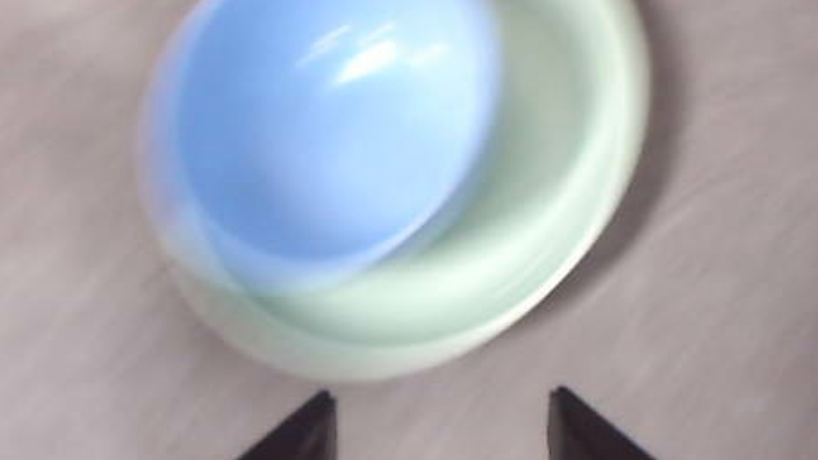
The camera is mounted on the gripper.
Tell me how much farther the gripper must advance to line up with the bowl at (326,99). 23.2 centimeters.
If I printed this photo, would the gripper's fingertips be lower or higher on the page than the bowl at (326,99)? Lower.
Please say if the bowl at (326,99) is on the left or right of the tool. Left.
